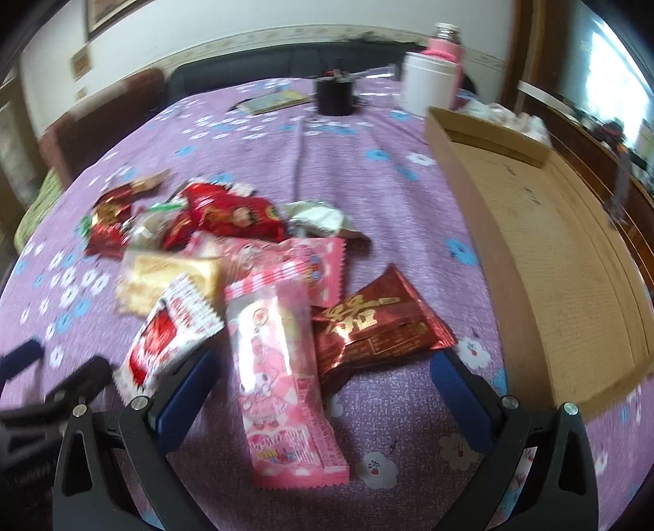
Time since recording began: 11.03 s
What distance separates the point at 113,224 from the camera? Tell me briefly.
About 13.8 centimetres from the camera.

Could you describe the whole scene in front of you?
A table covered with a purple flowered cloth holds a pile of wrapped snacks in pink, red, brown and pale wrappers, with an open cardboard box to the right. Farther back are a dark cup, a white container and a flask with pink on it, with dark seating behind the table. Black gripper jaws reach in from the lower left and lower right.

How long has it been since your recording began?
11.03 s

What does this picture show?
It shows a pile of colourful wrapped snacks beside an open box on a cloth-covered table, with black gripper jaws at the bottom edges.

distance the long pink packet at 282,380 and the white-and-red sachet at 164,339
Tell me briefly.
Approximately 5.0 centimetres.

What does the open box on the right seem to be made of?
Brown cardboard

